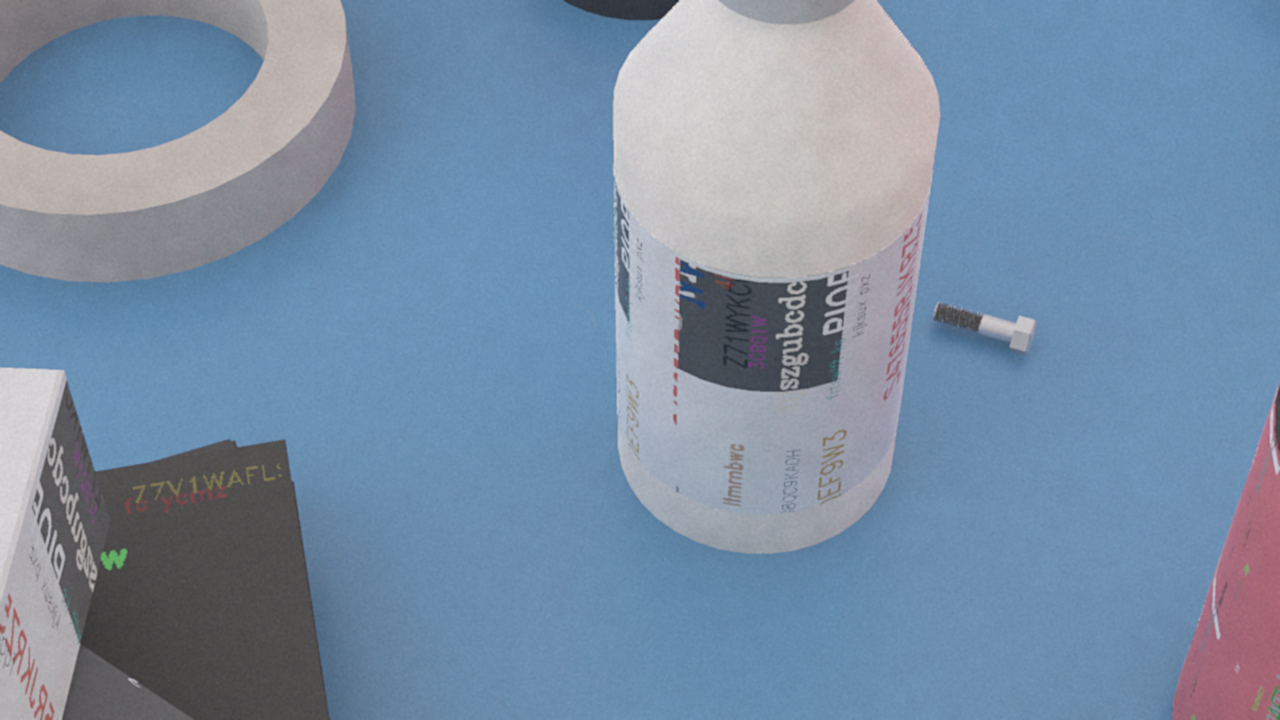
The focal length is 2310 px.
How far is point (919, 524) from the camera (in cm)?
51.5
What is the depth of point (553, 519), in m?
0.52
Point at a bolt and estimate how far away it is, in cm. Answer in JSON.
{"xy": [989, 326], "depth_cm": 54.4}
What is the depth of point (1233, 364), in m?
0.54
